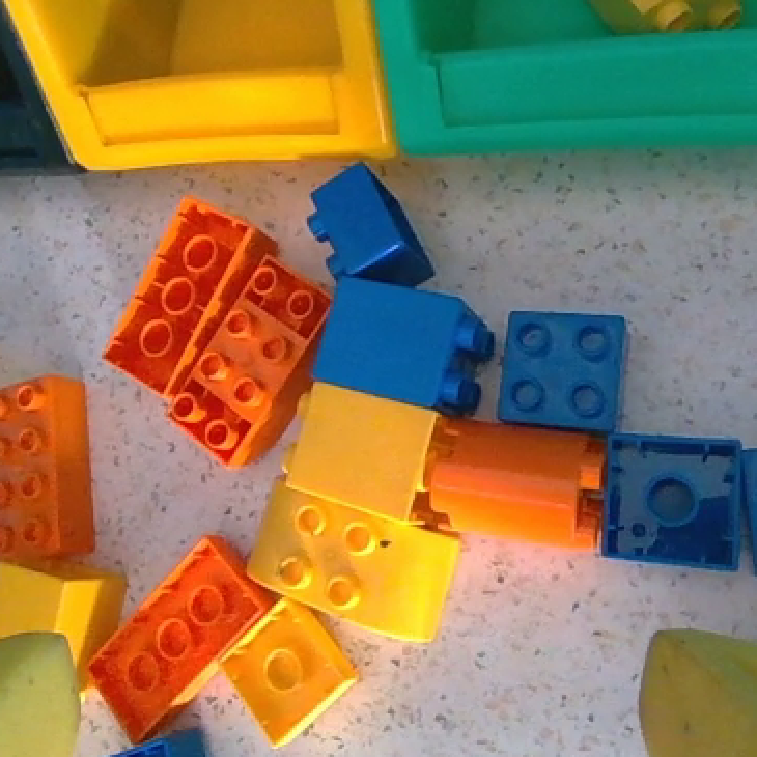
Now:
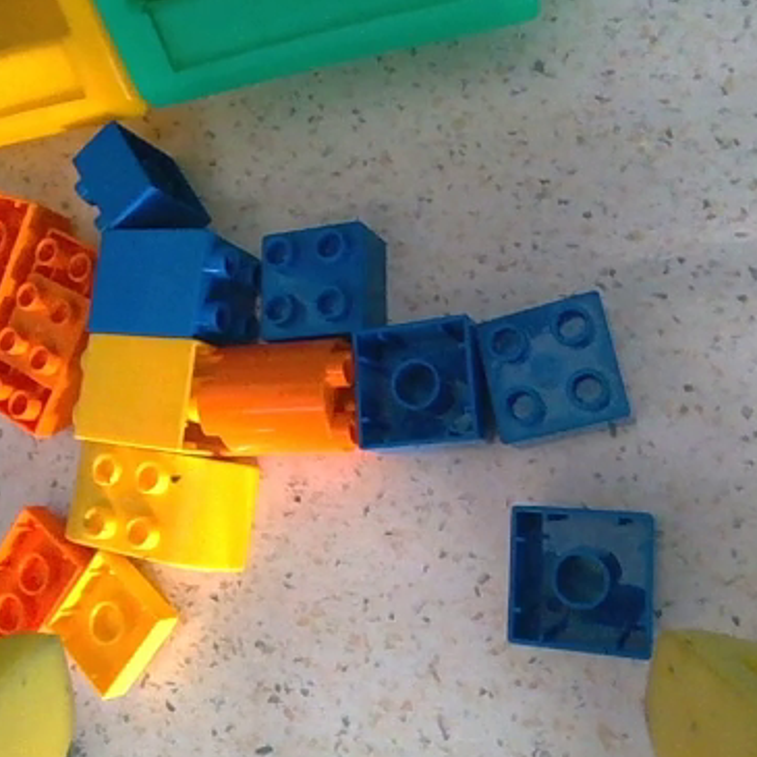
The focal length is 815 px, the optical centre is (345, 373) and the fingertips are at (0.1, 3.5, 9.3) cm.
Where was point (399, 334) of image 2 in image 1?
[659, 445]
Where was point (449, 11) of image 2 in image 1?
out of view
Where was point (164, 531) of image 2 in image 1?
[366, 596]
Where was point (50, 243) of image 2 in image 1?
[268, 272]
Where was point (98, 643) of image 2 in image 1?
[271, 689]
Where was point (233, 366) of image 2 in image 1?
[473, 445]
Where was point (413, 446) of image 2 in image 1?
[658, 563]
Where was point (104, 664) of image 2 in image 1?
[276, 711]
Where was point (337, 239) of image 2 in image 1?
[597, 333]
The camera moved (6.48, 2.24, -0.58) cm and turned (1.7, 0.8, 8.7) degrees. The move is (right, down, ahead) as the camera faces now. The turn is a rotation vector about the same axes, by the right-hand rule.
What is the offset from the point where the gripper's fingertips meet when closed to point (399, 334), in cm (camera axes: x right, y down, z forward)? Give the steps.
In image 1: (659, 445)
Lens distortion: small
Without the rotation = (659, 445) rotated by (-1.7, -0.8, -8.7) degrees = (656, 422)
Parallax in x = 656 − 399 = 257 px
Pixels from centre = 656 − 345 = 311 px
Depth = (focal length × move right − pixels from centre × move ahead) / parallax = (815 × 6.48 − 311 × (-0.58)) / 257 = (5281.2 − (-180.38)) / 257 = 5461.58 / 257 = 21.3 cm
Right of the camera = (x − centre x) × depth / focal length = (399 − 345) × 21.3 / 815 = 1.4 cm
Down from the camera = (y − centre y) × depth / focal length = (334 − 373) × 21.3 / 815 = -1.0 cm
Offset = (right, down, depth) − fingertips = (1.4, -1.0, 21.3) − (0.1, 3.5, 9.3) = (1.3, -4.5, 12.0) cm
Between the fingers? no
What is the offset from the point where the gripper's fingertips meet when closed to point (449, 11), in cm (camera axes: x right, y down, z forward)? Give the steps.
In image 1: out of view, so can't triangulate
Depth by eye ≈ 20.9 cm
Right of the camera = (x − centre x) × depth / focal length = (449 − 345) × 20.9 / 815 = 2.7 cm
Down from the camera = (y − centre y) × depth / focal length = (11 − 373) × 20.9 / 815 = -9.3 cm
Offset = (right, down, depth) − fingertips = (2.7, -9.3, 20.9) − (0.1, 3.5, 9.3) = (2.6, -12.8, 11.6) cm
Between the fingers? no
